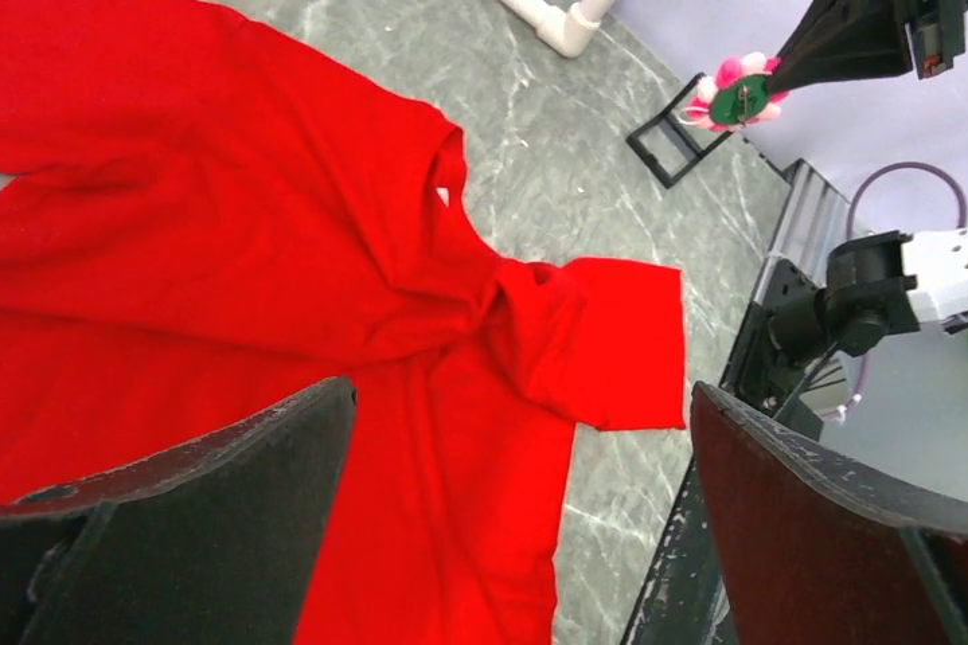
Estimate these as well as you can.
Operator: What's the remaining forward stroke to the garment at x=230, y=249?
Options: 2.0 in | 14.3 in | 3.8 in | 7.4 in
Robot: 7.4 in
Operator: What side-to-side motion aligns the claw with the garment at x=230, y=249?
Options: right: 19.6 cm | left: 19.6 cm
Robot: left: 19.6 cm
